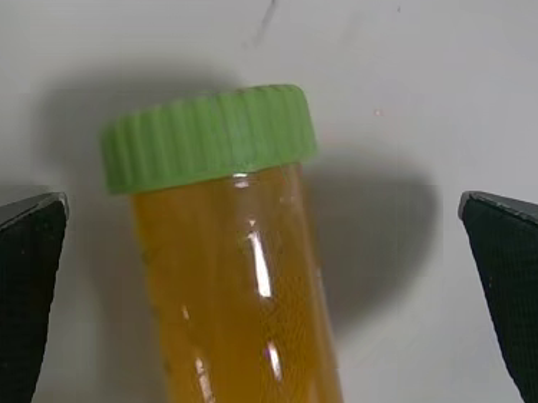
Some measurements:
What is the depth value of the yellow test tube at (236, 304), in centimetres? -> 9.0 cm
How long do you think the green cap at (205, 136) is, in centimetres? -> 3.4 cm
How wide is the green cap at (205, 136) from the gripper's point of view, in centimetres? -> 1.2 cm
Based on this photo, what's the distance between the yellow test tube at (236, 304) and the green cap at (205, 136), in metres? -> 0.027 m
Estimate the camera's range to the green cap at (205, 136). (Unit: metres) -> 0.083 m
